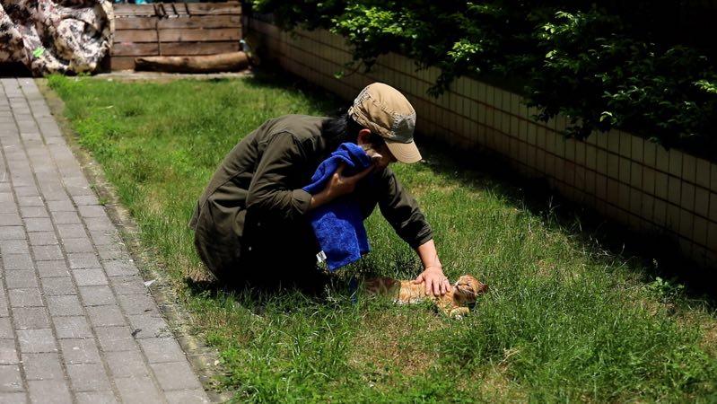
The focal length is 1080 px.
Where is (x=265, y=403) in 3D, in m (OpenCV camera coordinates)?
(-0.39, 0.85, 4.55)

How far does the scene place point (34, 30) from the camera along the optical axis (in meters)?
12.7

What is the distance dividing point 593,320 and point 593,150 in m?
2.34

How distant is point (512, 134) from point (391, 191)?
2.98 m

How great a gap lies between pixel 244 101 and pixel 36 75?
287cm

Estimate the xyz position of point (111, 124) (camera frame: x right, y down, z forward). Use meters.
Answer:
(-2.28, -0.72, 9.96)

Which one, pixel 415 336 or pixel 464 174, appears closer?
pixel 415 336

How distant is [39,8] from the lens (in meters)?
12.6

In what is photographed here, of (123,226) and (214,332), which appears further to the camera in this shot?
(123,226)

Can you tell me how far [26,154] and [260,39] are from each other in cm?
548

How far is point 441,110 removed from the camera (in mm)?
9508

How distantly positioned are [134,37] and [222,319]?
27.9 feet

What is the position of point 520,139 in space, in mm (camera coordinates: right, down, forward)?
(1247, -481, 8312)

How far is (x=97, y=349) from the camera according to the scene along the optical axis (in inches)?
204

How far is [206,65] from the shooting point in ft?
43.9

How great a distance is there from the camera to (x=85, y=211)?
7.53 metres

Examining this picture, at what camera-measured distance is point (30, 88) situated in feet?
39.0

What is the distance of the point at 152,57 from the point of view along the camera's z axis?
1325 cm

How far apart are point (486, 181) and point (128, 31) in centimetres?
657

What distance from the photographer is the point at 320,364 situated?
4891 mm

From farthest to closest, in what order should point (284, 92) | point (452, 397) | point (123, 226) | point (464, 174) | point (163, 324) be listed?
point (284, 92), point (464, 174), point (123, 226), point (163, 324), point (452, 397)

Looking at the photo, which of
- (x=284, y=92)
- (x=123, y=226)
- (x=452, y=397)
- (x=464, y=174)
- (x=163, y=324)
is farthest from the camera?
(x=284, y=92)
